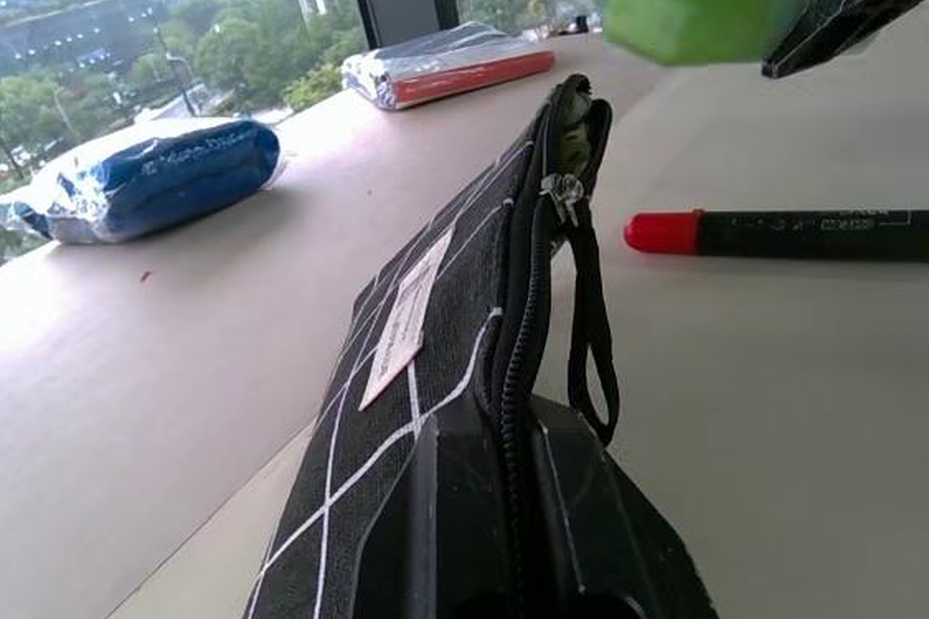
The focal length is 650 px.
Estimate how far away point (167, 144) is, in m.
0.415
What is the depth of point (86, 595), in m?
0.192
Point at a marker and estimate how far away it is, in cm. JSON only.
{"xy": [797, 235], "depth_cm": 24.2}
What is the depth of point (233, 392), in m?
0.262
